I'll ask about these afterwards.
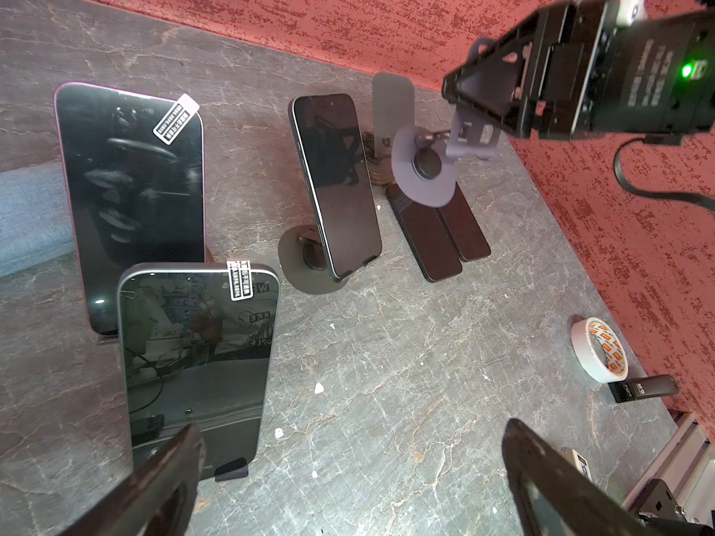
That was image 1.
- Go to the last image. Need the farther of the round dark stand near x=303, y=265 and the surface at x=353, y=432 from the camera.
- the round dark stand near x=303, y=265
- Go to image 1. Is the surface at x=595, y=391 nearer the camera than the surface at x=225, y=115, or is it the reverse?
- the surface at x=225, y=115
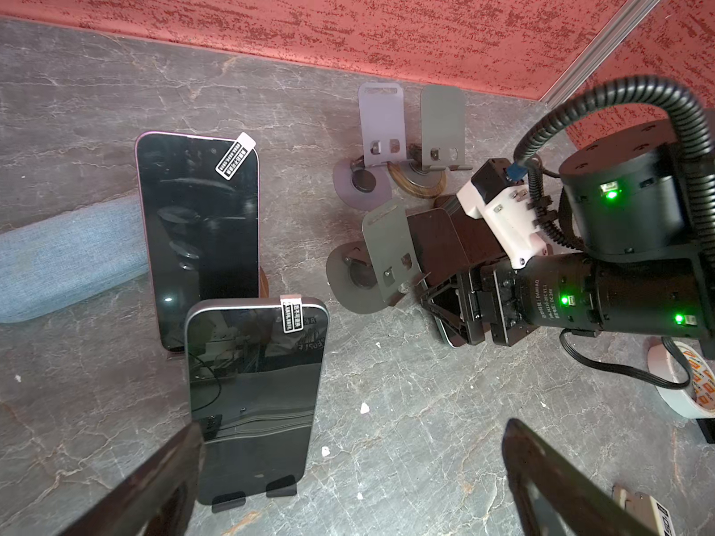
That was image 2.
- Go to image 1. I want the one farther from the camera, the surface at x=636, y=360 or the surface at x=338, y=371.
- the surface at x=636, y=360
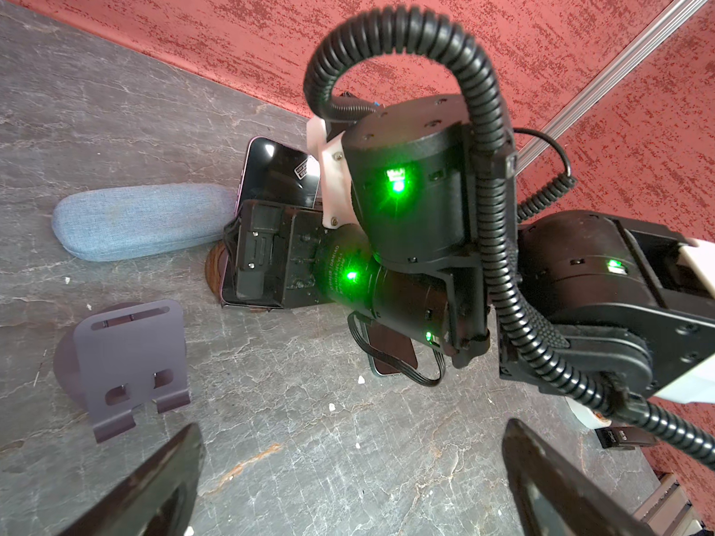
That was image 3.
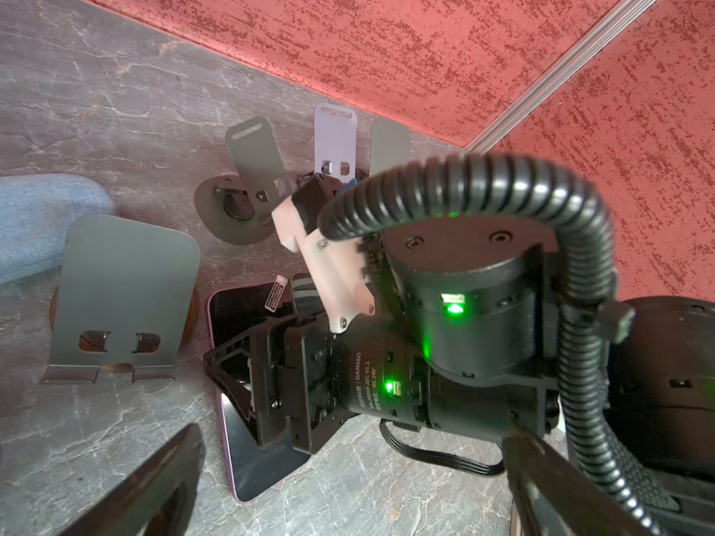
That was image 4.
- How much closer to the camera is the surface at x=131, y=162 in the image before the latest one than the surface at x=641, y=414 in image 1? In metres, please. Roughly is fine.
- 0.15 m
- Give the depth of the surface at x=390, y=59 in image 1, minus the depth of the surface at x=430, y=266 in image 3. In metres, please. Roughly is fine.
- 0.45 m
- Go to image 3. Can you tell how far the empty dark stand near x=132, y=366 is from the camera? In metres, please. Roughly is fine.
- ~0.21 m
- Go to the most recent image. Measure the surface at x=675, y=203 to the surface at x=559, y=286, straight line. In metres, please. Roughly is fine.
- ~0.69 m
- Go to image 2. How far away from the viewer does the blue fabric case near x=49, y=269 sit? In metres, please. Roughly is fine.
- ~0.22 m
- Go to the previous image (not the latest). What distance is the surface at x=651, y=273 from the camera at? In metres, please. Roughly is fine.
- ~0.13 m
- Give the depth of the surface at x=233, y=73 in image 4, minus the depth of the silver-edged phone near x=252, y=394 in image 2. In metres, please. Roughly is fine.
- 0.25 m
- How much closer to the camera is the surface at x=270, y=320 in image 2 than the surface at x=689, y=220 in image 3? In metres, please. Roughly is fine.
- 0.45 m
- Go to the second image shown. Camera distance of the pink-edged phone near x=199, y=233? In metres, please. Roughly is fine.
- ~0.20 m
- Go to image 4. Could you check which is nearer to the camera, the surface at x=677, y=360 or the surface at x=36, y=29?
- the surface at x=677, y=360
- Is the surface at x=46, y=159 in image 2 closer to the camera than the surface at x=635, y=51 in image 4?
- yep
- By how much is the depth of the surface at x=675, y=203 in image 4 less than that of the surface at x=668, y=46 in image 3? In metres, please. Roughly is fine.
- 0.10 m
